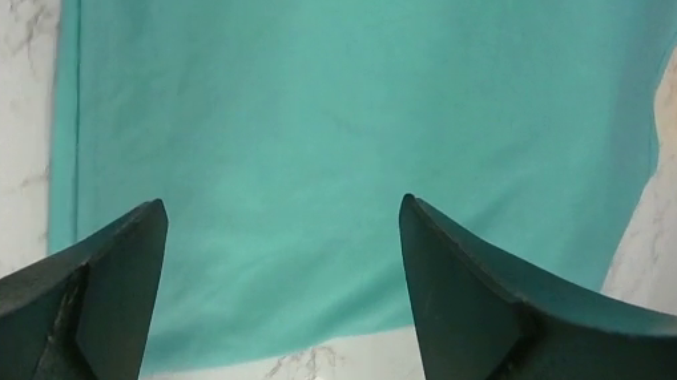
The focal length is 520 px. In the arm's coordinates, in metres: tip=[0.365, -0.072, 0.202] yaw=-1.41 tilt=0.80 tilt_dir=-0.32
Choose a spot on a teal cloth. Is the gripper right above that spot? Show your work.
Teal cloth: at (323, 23)
Where the gripper would land: (146, 124)
Gap right in the image ≈ 0.124 m
Gap up in the image ≈ 0.062 m
Image right, in the arm's axes = (cos(yaw), sin(yaw)) = (cos(-1.41), sin(-1.41)) = (0.160, -0.987)
Image up, in the arm's axes = (-sin(yaw), cos(yaw)) = (0.987, 0.160)
Move = gap right × image right + gap up × image up = 0.124 × (0.160, -0.987) + 0.062 × (0.987, 0.160) = (0.081, -0.112) m
New position = tip + move = (0.365, -0.072) + (0.081, -0.112) = (0.446, -0.184) m
Distance to move = √(0.081² + (-0.112)²) = 0.138 m
Lined up (within 0.02 m)? 0.138 ≥ 0.02, so no
